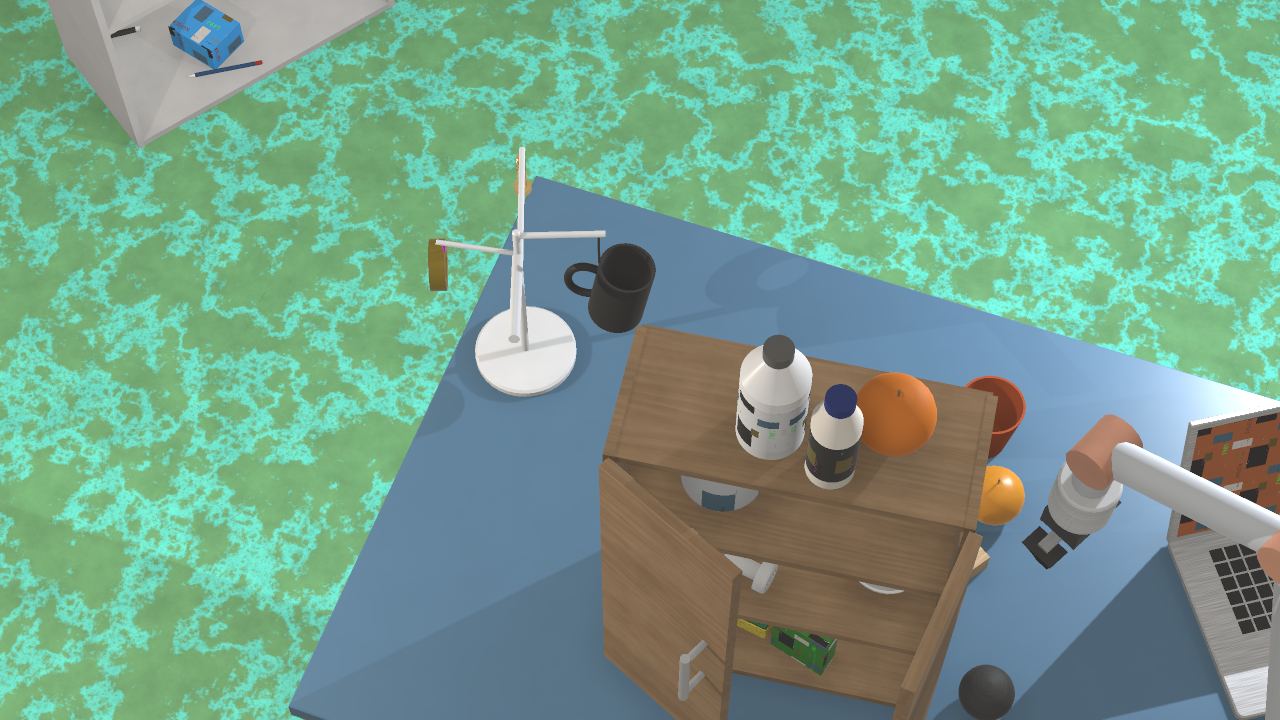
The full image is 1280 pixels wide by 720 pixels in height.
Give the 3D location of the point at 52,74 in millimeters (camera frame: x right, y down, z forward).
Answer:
(-1018, -495, 3879)

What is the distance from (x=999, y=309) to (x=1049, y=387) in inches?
33.40

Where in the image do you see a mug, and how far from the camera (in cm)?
[617, 286], 274.3 cm

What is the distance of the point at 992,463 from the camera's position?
2755mm

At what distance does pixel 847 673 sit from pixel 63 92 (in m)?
1.945

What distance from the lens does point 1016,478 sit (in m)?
2.681

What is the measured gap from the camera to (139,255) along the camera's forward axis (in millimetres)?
3693

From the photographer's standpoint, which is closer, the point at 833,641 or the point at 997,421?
the point at 833,641

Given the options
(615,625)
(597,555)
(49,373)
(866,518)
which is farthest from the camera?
(49,373)

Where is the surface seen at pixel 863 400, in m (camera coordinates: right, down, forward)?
(0.217, 0.039, 2.169)

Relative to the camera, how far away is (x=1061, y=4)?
3962 millimetres

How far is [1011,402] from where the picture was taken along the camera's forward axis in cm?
272.9

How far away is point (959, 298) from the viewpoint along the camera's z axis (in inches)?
143.95

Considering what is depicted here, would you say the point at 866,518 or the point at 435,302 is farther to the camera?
the point at 435,302

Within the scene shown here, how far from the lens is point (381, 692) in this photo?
260.3 cm

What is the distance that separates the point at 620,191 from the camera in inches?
148.03

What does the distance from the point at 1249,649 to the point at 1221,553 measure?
0.408 feet

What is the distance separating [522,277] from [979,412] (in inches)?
24.39
